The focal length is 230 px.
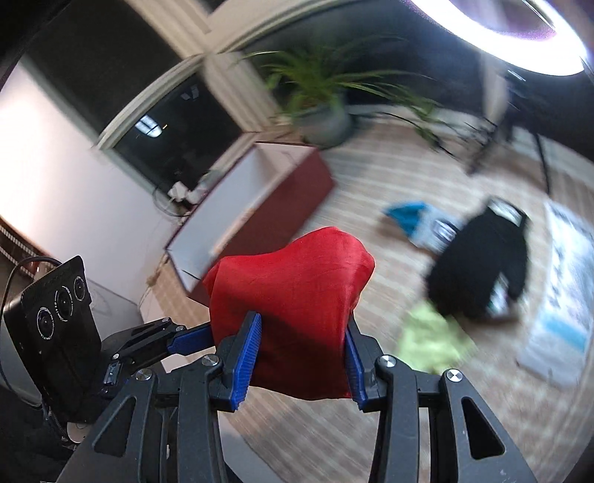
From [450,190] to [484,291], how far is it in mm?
185

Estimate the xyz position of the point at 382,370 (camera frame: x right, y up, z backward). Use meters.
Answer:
(0.030, -0.041, -0.072)

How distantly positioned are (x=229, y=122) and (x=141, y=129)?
12.25 inches

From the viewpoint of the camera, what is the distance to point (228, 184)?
0.46m

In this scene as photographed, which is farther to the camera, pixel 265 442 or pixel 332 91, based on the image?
pixel 332 91

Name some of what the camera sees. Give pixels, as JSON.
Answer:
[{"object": "open red box", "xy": [260, 193]}]

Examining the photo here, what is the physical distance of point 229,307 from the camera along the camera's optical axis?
0.382 ft

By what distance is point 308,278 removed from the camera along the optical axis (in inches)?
4.23

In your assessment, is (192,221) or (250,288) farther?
(192,221)

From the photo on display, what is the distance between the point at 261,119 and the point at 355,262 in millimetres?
754

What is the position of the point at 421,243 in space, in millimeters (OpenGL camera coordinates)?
(164, 19, -272)

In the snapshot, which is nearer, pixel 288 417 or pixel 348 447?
pixel 348 447

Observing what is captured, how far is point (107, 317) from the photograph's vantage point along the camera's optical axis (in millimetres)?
509

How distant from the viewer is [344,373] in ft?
0.32

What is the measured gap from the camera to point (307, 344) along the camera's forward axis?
10.0 cm

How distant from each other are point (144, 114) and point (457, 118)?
799 mm

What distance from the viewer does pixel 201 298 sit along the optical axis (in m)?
0.32

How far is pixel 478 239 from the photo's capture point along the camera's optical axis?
21.4 cm
